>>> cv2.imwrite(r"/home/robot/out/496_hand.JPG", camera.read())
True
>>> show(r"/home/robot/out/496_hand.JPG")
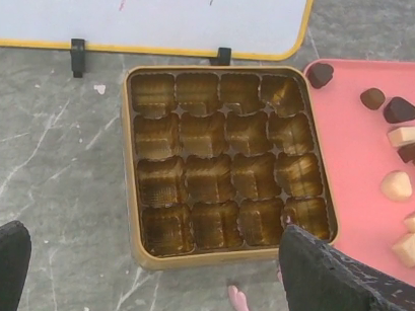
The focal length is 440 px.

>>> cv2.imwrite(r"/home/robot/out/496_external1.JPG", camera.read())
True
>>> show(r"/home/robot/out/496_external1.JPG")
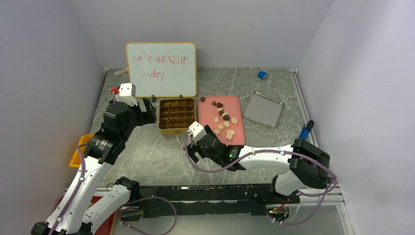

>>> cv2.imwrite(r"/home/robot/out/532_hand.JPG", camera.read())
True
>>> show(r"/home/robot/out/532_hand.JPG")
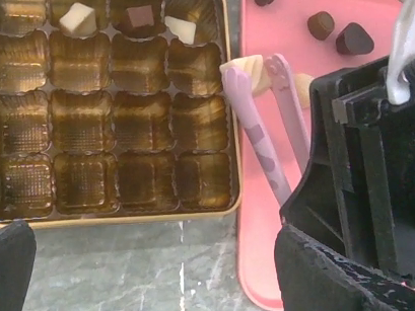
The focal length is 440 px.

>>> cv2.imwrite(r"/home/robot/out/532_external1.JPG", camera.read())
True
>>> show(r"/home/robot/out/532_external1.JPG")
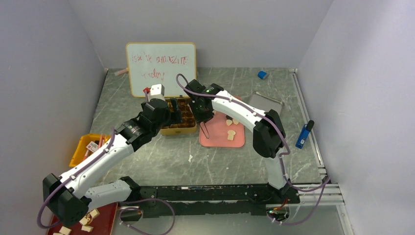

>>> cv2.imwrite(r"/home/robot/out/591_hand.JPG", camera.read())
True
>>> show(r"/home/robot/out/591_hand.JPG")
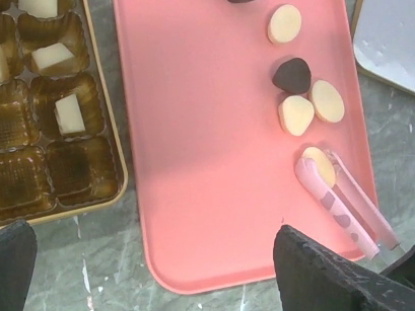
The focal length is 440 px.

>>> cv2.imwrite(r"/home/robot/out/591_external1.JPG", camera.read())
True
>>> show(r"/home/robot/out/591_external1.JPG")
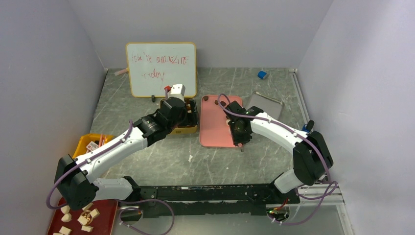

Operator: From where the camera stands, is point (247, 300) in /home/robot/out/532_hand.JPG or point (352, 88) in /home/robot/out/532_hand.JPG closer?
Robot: point (352, 88) in /home/robot/out/532_hand.JPG
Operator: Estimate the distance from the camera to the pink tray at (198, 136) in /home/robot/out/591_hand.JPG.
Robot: 37cm
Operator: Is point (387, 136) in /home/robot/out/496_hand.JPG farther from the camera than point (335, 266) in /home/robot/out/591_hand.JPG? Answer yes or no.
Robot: yes
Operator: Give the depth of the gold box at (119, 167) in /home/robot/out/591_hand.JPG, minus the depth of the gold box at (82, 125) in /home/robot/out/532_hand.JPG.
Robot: -5cm
